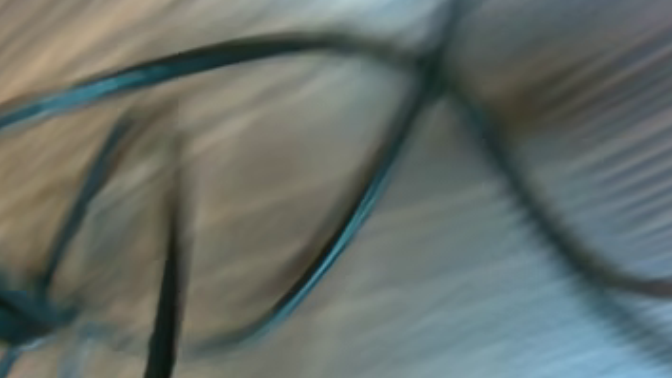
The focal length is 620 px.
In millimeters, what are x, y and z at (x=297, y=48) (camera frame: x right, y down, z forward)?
(-10, -36, 160)

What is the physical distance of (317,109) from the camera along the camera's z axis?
0.536ft

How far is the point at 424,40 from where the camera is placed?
0.153 m

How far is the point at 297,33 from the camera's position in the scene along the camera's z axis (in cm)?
15.9

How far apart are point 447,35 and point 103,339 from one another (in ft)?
0.475

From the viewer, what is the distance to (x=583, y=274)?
160 mm

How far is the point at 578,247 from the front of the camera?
0.159m

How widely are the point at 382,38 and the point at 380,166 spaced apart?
31mm

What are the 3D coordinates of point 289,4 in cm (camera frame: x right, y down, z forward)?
(-1.2, -4.6, 15.8)

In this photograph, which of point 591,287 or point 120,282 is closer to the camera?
point 591,287

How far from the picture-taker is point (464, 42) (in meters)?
0.152

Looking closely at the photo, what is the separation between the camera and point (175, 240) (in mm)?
184

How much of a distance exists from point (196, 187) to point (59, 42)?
0.059 metres

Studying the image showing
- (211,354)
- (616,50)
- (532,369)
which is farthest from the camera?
(211,354)

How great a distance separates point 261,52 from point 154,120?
38mm

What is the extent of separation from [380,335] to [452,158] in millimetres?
54

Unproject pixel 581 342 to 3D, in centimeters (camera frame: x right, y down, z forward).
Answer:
(6.1, 3.9, 16.4)

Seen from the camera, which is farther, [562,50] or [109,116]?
[109,116]

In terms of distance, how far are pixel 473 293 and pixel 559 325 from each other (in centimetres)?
2.2

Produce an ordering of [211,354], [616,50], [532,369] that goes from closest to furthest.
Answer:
[616,50] < [532,369] < [211,354]

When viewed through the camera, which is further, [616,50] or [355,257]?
[355,257]

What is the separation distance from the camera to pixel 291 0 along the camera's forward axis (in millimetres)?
158

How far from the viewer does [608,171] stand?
153mm
